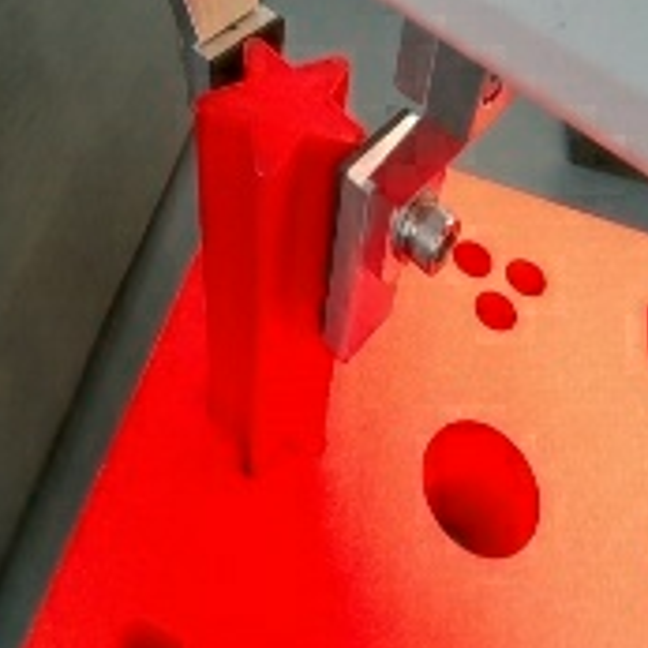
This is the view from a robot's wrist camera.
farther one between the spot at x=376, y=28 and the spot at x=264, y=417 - The spot at x=376, y=28.
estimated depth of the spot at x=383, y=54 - 40.8 centimetres.
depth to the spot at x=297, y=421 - 16.4 centimetres.
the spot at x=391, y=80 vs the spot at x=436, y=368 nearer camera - The spot at x=436, y=368.
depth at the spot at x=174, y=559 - 16.0 centimetres.
